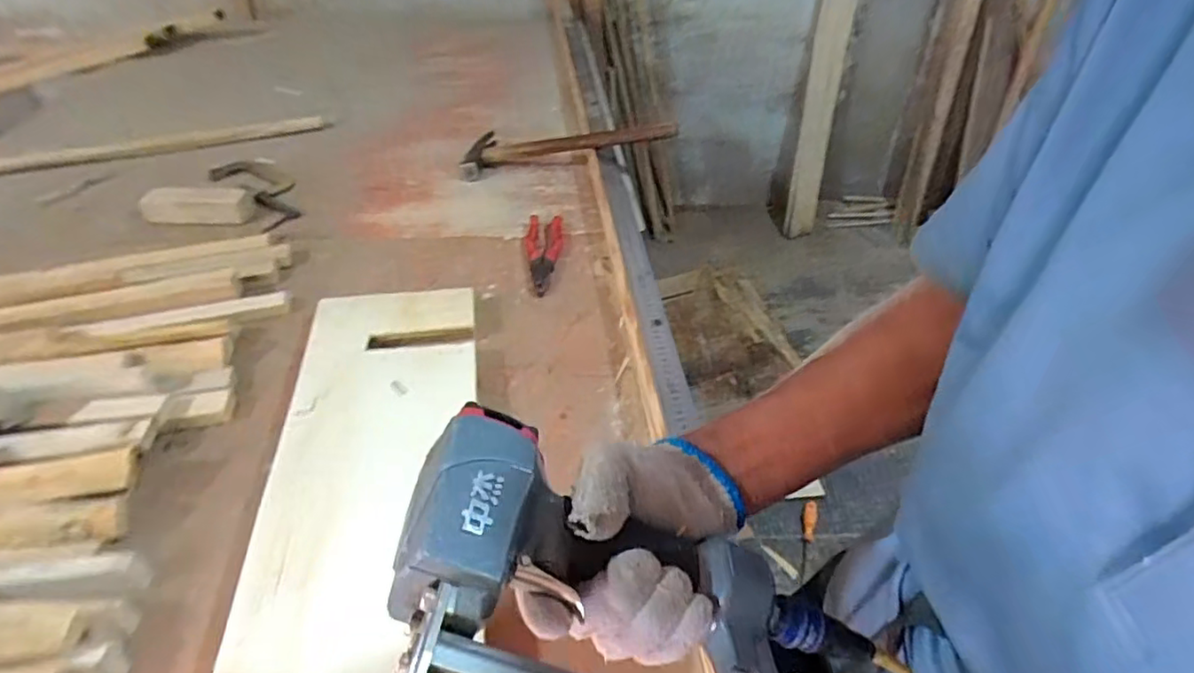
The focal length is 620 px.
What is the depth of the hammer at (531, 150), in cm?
109.2
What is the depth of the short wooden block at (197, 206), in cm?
103.0
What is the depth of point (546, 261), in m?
0.92
